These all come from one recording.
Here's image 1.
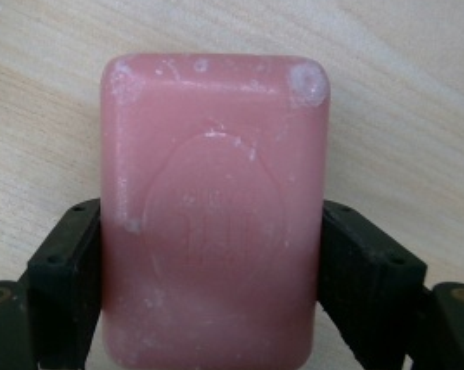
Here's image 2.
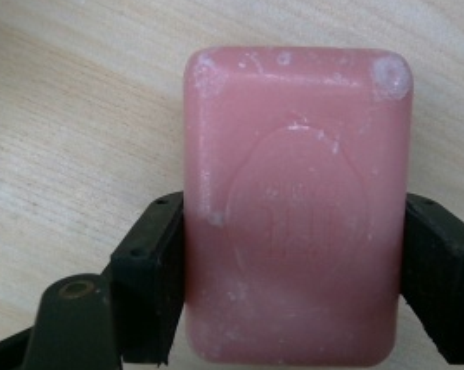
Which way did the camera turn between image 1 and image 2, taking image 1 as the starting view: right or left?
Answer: left
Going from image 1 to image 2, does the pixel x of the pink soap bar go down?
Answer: no
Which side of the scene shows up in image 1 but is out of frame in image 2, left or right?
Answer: right
